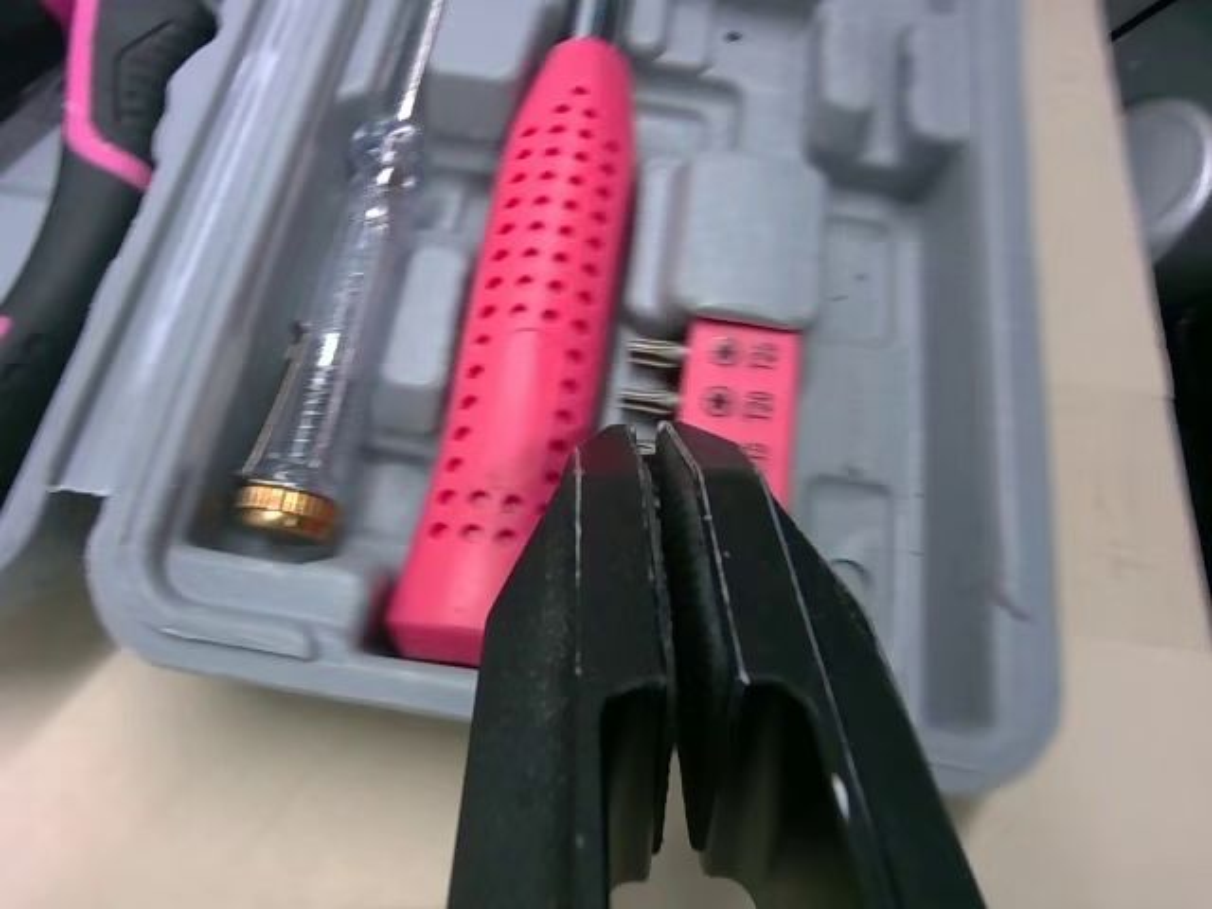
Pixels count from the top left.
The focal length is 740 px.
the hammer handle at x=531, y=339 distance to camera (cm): 10.8
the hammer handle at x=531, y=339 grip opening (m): 0.022
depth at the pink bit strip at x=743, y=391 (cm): 10.9
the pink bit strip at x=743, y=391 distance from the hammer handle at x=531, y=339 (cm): 3.2
